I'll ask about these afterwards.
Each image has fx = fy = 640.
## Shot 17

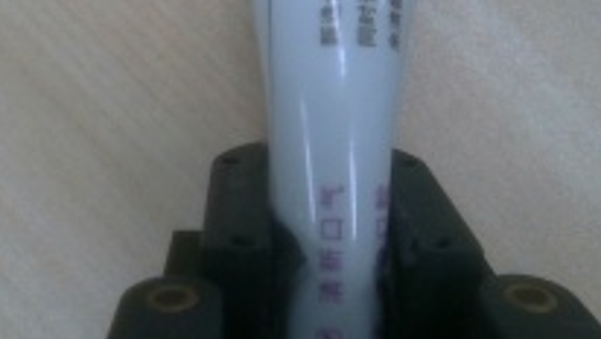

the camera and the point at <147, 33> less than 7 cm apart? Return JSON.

{"answer": false}

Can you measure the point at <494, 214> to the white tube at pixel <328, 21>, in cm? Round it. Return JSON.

{"answer_cm": 6}

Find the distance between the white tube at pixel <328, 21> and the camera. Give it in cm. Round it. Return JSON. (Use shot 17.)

{"answer_cm": 7}

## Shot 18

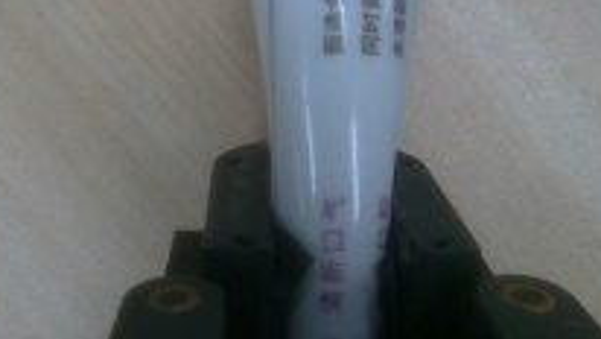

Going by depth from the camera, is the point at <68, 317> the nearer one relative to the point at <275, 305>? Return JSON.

{"answer": false}

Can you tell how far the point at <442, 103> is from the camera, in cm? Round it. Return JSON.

{"answer_cm": 12}

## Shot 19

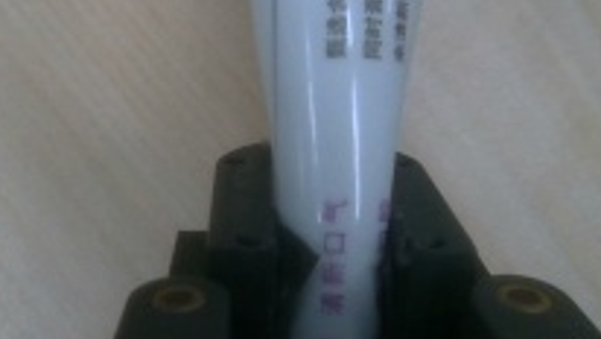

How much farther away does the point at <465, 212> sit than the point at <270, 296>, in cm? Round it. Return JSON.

{"answer_cm": 7}

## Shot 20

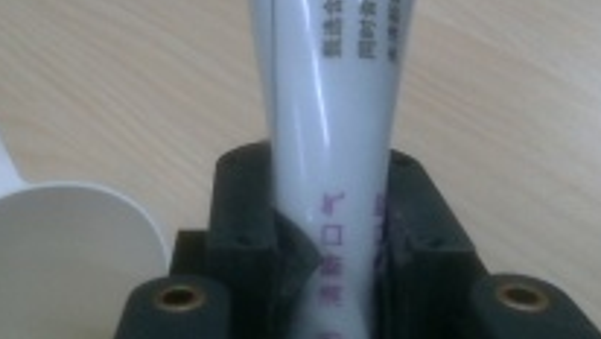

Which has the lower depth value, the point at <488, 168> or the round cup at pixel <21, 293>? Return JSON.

{"answer": "round cup at pixel <21, 293>"}

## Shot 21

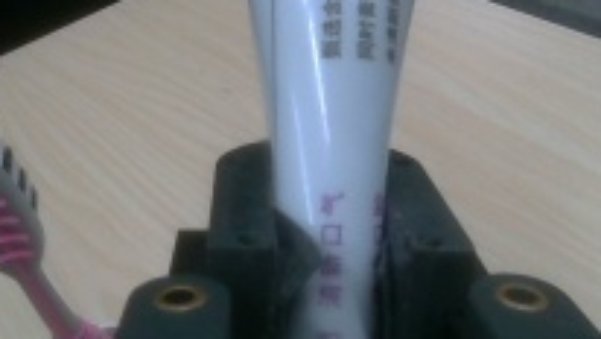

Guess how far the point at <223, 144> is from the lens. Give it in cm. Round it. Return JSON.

{"answer_cm": 39}

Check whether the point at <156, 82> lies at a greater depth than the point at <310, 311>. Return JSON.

{"answer": true}

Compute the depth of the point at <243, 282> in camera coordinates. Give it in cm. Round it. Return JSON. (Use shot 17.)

{"answer_cm": 7}

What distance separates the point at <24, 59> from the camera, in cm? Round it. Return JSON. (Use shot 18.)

{"answer_cm": 11}

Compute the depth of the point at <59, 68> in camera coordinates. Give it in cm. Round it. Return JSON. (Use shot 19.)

{"answer_cm": 13}

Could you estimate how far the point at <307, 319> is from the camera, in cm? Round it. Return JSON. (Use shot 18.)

{"answer_cm": 8}

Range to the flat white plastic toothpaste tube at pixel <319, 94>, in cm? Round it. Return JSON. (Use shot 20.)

{"answer_cm": 8}

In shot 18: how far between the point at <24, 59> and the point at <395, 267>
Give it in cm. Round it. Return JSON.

{"answer_cm": 7}

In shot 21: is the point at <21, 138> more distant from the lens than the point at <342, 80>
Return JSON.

{"answer": true}

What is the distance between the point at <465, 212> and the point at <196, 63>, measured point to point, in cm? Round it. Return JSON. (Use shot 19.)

{"answer_cm": 7}

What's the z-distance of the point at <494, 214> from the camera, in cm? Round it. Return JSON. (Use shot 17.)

{"answer_cm": 12}

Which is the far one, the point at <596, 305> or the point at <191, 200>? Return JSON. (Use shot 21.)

{"answer": "point at <191, 200>"}

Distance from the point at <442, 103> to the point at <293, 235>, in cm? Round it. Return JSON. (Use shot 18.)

{"answer_cm": 5}

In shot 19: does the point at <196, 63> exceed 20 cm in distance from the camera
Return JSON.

{"answer": false}

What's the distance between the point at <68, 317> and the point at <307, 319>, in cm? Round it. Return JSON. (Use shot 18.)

{"answer_cm": 6}

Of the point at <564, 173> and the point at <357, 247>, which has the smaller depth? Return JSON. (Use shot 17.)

{"answer": "point at <357, 247>"}

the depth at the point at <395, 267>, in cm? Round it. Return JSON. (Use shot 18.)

{"answer_cm": 8}

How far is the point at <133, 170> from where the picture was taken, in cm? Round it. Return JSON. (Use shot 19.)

{"answer_cm": 14}

